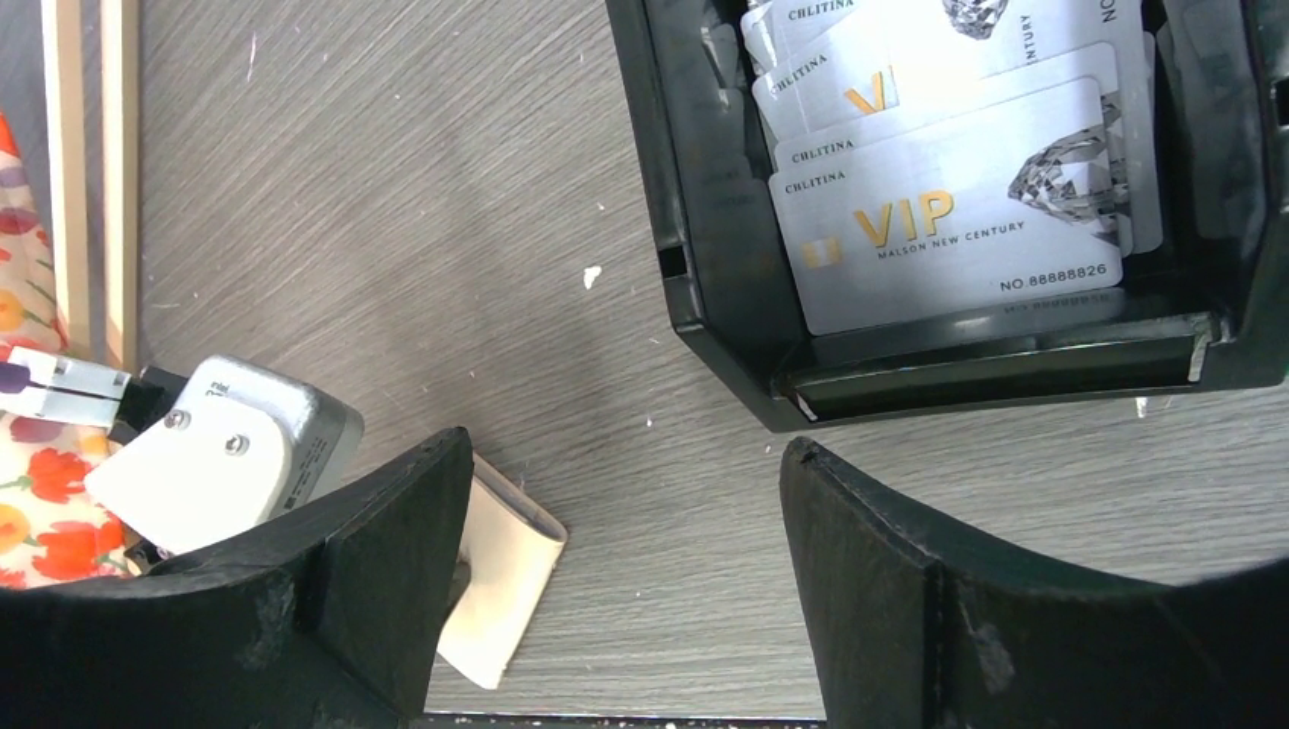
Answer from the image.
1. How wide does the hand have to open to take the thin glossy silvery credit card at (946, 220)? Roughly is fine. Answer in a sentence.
The physical width of the thin glossy silvery credit card at (946, 220) comes out to 5 cm.
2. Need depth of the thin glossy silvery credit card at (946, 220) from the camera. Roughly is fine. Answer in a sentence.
The camera sees the thin glossy silvery credit card at (946, 220) at a depth of 18 cm.
